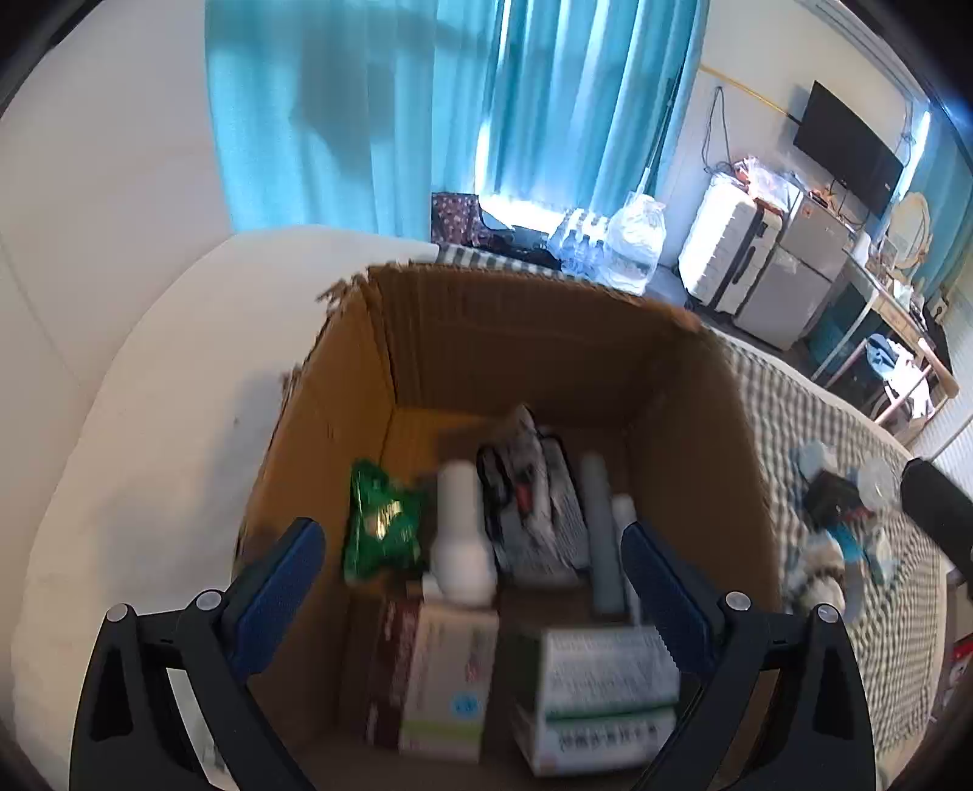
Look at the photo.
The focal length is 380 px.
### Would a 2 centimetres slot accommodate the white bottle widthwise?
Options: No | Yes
No

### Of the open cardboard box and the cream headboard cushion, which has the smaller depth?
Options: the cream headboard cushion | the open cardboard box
the open cardboard box

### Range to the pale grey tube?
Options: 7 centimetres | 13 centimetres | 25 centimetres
25 centimetres

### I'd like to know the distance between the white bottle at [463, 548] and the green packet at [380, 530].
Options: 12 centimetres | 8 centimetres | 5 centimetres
5 centimetres

